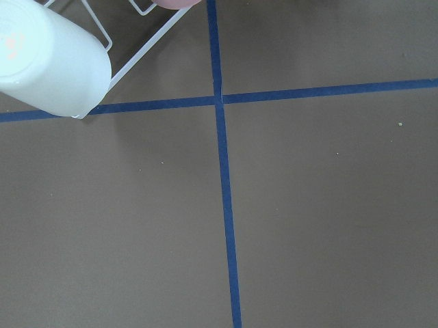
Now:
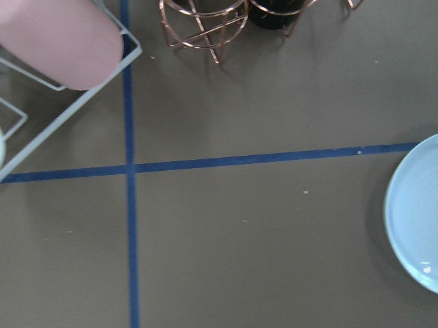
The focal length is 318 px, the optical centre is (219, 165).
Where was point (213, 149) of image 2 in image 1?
[303, 79]
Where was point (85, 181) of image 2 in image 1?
[173, 112]
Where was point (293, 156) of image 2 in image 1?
[387, 86]
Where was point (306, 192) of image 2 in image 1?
[401, 124]
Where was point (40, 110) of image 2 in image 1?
[124, 38]
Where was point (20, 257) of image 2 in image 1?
[112, 188]
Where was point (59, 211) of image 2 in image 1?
[149, 143]
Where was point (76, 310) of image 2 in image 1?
[169, 239]
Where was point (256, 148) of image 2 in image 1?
[348, 78]
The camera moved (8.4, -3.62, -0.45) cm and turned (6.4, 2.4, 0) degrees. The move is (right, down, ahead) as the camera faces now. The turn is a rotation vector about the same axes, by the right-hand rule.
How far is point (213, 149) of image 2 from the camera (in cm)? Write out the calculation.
Same point in image 1: (303, 79)
Lens distortion: small
Corrected for the turn = (303, 79) rotated by (-6.4, -2.4, 0) degrees = (287, 117)
Shift in x = 287 - 213 = 74 px
Pixels from centre = 287 - 219 = 68 px
Depth = (focal length · move right - pixels from centre · move ahead) / shift = (318 · 8.4 - 68 · (-0.45)) / 74 = (2671.2 - (-30.6)) / 74 = 2701.8 / 74 = 36.5 cm
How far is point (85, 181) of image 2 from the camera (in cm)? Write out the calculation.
Same point in image 1: (173, 112)
Lens distortion: small
Corrected for the turn = (173, 112) rotated by (-6.4, -2.4, 0) degrees = (160, 148)
Shift in x = 160 - 85 = 75 px
Pixels from centre = 160 - 219 = -59 px
Depth = (focal length · move right - pixels from centre · move ahead) / shift = (318 · 8.4 - (-59) · (-0.45)) / 75 = (2671.2 - 26.55) / 75 = 2644.65 / 75 = 35.3 cm
